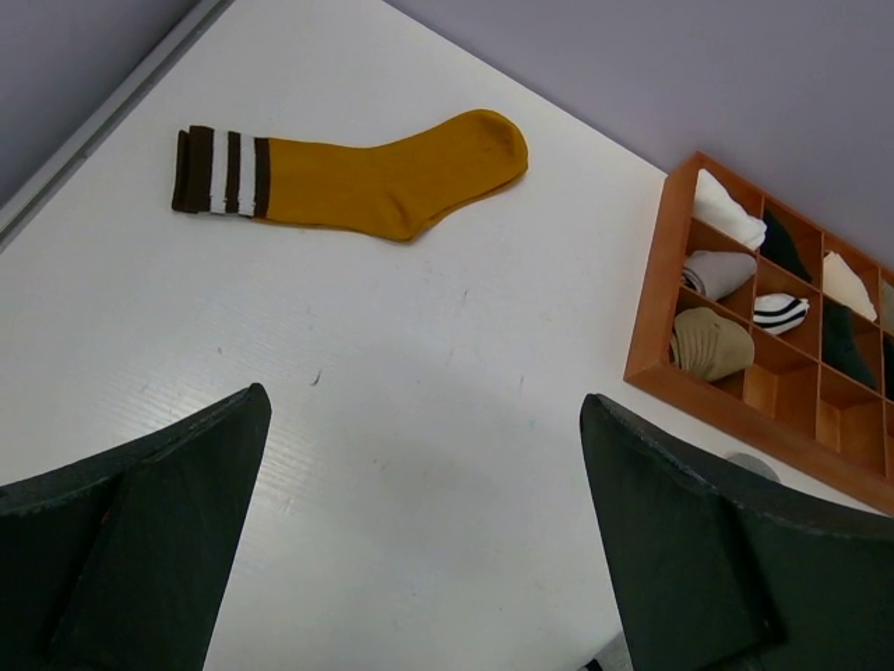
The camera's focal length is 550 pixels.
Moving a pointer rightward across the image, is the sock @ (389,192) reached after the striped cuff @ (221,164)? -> Yes.
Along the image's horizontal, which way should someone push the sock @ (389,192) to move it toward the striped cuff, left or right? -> Left.
